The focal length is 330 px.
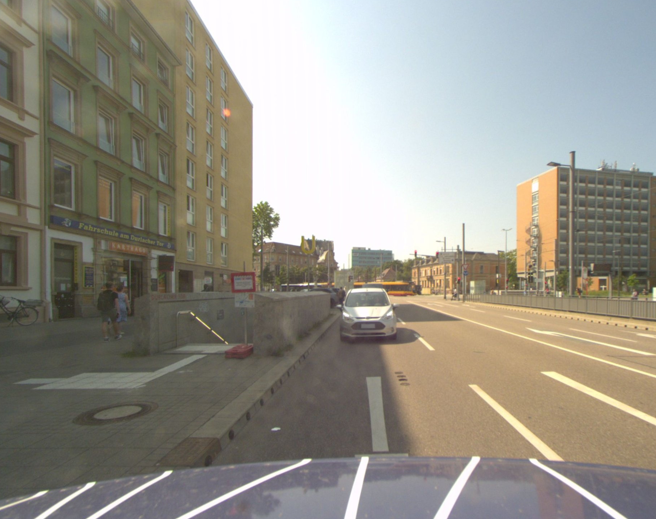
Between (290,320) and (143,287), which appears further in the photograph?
(143,287)

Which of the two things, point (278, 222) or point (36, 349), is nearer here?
point (36, 349)

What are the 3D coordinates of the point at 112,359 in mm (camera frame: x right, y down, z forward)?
(-5036, 2407, 8214)

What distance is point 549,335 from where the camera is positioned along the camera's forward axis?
32.3ft

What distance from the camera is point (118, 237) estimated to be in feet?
62.2

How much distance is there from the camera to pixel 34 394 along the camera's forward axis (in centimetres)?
544

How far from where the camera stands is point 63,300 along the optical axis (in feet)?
52.0

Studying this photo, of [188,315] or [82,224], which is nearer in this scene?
[188,315]

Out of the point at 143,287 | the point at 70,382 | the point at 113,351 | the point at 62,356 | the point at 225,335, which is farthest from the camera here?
the point at 143,287

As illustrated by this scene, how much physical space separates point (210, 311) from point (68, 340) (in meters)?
4.80

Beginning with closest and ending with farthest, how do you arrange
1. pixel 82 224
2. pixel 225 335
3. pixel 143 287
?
pixel 225 335 < pixel 82 224 < pixel 143 287

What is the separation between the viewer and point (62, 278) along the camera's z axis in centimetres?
1607

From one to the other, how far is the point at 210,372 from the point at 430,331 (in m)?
8.01

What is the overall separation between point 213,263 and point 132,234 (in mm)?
9903

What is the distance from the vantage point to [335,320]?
15805mm

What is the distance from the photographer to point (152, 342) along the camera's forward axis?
292 inches

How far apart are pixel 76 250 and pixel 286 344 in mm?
13501

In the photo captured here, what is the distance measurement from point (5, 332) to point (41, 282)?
2640 millimetres

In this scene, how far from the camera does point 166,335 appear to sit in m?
7.95

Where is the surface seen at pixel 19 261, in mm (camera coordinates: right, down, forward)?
(-11616, 183, 14068)

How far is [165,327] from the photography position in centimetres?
796

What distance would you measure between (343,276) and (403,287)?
99.9 feet

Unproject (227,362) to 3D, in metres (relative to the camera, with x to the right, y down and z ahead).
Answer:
(-1.97, 2.07, 6.67)
